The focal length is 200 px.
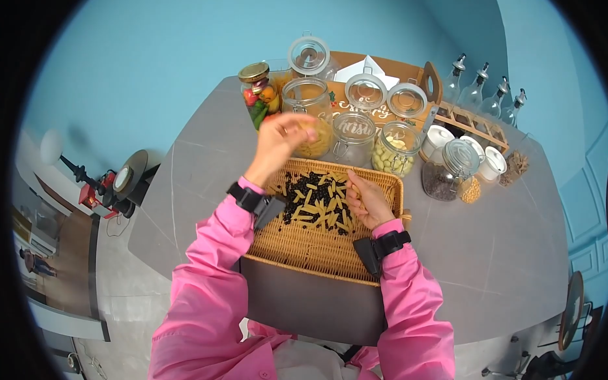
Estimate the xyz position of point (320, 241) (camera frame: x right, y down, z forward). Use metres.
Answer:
(0.035, 0.111, 0.417)

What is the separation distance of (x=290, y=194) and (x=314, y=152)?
12.3 cm

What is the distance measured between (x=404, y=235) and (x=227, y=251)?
0.303 meters

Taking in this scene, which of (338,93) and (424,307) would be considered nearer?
(424,307)

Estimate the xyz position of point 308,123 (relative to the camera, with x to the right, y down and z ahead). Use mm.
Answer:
(6, -109, 313)

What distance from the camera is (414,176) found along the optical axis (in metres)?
0.479

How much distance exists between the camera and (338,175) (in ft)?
1.509

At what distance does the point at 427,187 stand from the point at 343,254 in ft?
0.886

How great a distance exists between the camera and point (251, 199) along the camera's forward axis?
0.312 meters

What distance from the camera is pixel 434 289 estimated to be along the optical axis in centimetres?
25.3

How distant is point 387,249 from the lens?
0.310 metres

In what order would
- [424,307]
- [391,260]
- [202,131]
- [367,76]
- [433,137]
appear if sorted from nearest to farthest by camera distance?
[424,307], [391,260], [367,76], [433,137], [202,131]

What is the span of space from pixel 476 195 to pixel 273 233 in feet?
1.796

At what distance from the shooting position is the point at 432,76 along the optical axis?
1.217ft

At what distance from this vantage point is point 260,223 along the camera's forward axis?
344mm

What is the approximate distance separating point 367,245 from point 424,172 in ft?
0.901

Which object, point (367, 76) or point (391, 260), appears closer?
point (391, 260)

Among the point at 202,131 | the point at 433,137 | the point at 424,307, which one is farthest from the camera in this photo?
the point at 202,131

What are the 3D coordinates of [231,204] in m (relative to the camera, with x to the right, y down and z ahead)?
(-0.116, 0.022, 0.305)

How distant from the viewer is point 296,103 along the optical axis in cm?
36.6

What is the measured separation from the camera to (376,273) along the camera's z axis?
317mm

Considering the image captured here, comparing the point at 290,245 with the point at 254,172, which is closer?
the point at 254,172

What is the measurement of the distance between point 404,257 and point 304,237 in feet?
0.713
